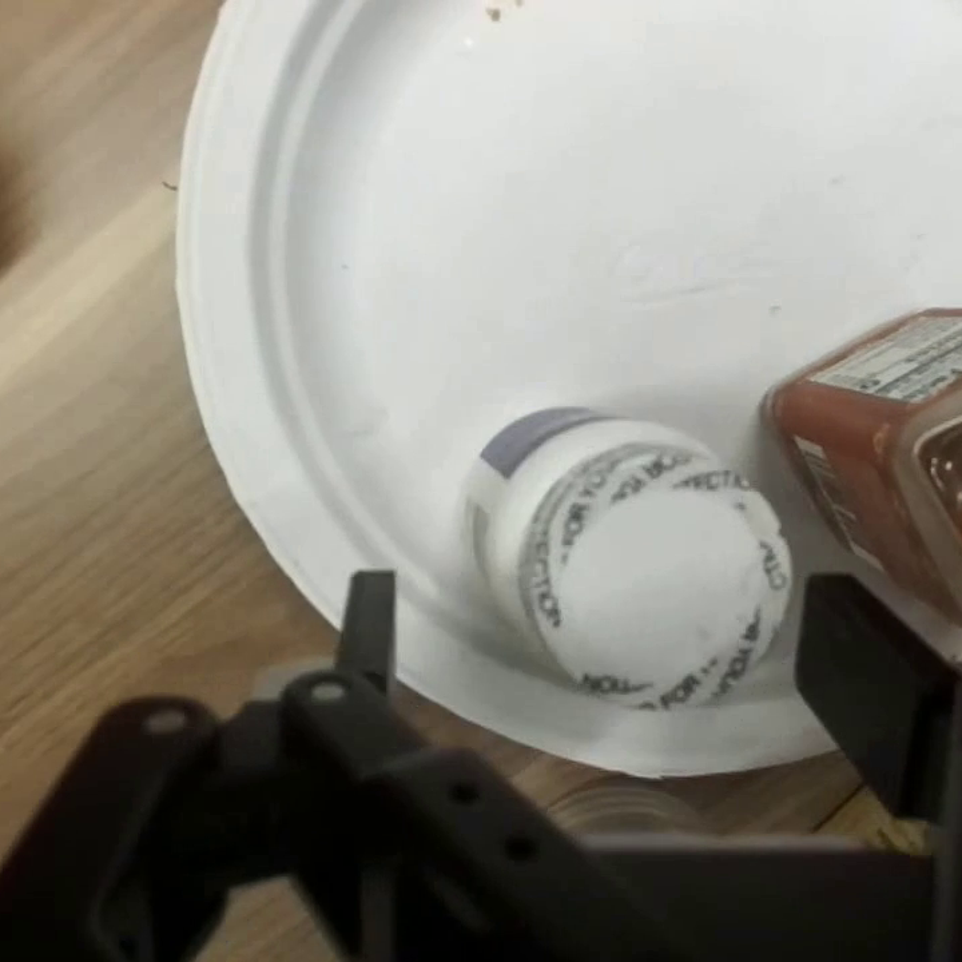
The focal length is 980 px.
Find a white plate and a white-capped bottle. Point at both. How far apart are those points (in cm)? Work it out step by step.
White plate: at (699, 227), depth ≈ 21.7 cm
White-capped bottle: at (632, 561), depth ≈ 13.9 cm
Gap in the image plane ≈ 7.5 cm
Depth gap = 21.7 - 13.9 = 7.8 cm
Distance = √(gap in the image plane² + depth gap²) = √(7.5² + 7.8²) = 10.8 cm
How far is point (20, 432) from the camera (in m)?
0.234
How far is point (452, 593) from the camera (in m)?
0.223
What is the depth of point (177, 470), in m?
0.234
